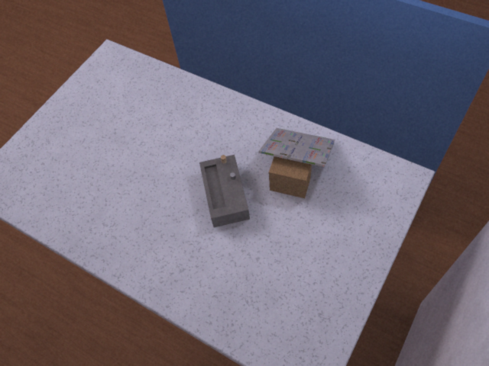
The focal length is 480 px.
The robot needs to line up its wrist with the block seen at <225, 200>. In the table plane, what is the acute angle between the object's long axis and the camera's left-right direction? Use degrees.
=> Approximately 78 deg.
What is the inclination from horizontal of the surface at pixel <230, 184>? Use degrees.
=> Approximately 0 deg.
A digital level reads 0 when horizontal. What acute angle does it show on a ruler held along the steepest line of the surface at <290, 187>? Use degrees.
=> Approximately 90 deg.
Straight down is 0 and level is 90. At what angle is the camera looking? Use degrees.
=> Approximately 31 deg.
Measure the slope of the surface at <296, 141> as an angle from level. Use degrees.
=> Approximately 35 deg.
